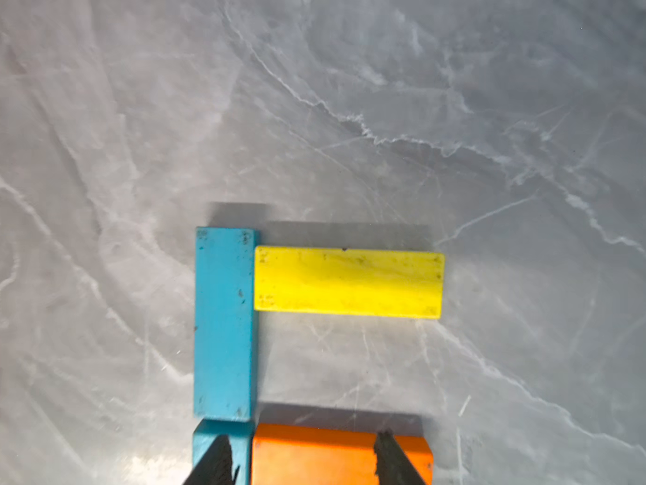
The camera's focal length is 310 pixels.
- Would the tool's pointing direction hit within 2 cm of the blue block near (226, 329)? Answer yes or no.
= no
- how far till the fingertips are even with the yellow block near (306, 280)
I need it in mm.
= 71
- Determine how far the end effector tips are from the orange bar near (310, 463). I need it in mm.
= 73
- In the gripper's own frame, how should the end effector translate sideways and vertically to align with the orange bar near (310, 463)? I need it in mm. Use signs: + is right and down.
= (2, 62)
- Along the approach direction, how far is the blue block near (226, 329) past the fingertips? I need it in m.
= 0.065
